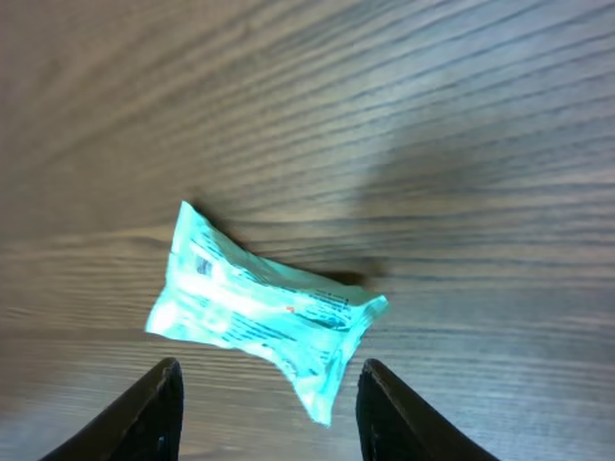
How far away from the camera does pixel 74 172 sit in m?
0.277

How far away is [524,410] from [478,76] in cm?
16.8

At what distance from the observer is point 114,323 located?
0.294 metres

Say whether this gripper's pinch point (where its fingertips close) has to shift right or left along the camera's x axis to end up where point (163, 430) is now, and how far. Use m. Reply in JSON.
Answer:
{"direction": "left", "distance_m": 0.019}

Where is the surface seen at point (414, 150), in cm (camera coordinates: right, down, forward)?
(5.2, -4.0, 21.2)

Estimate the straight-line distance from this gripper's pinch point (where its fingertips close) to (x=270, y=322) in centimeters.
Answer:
11.9

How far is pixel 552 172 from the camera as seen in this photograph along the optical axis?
0.197m

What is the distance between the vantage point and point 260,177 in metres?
0.237

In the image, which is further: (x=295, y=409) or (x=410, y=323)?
(x=295, y=409)

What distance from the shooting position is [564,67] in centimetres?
18.8

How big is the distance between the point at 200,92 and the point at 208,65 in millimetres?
16

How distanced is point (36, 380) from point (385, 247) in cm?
31.7

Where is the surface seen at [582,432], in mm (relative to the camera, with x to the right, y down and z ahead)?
(134, 99, 216)

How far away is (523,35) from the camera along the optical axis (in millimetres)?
189

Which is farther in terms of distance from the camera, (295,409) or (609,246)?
(295,409)

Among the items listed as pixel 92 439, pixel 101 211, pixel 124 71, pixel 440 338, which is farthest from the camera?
pixel 101 211

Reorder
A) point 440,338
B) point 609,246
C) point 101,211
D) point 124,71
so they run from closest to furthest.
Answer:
point 609,246
point 440,338
point 124,71
point 101,211

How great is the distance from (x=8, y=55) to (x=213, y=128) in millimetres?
174

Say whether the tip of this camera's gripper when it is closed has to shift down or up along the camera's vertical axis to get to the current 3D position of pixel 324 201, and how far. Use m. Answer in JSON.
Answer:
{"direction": "up", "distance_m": 0.050}

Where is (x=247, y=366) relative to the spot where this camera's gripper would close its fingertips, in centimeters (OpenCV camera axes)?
(-3.0, 5.4, 17.2)

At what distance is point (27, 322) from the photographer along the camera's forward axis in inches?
12.71

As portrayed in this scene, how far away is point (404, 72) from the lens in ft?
0.674

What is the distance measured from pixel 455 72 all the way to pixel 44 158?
10.74 inches

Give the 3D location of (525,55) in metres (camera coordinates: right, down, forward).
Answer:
(0.095, -0.077, 0.191)

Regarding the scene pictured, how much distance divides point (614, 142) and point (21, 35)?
351 millimetres

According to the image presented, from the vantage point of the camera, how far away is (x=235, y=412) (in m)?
0.278

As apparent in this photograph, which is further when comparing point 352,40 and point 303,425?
point 303,425
